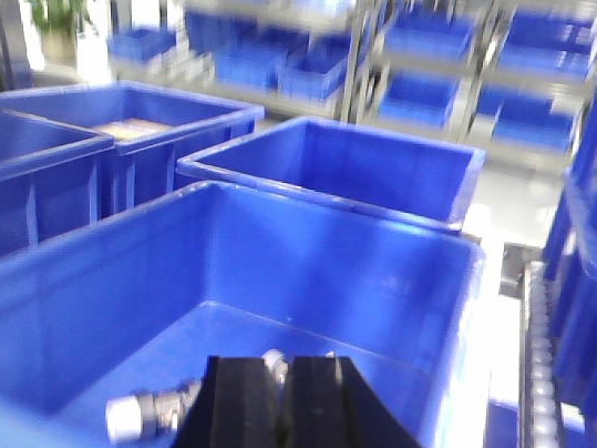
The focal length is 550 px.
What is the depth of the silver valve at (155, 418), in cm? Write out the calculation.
True size: about 3.4 cm
Edge pixels: (150, 393), (159, 435)
Size in pixels = sqrt((159 - 150)^2 + (435 - 393)^2) = 43 px
Distance = focal length * true size / size in pixels = 550 * 3.4 / 43 = 43.5 cm
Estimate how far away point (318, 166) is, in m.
1.034
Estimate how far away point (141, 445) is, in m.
0.434
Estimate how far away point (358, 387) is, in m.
0.103
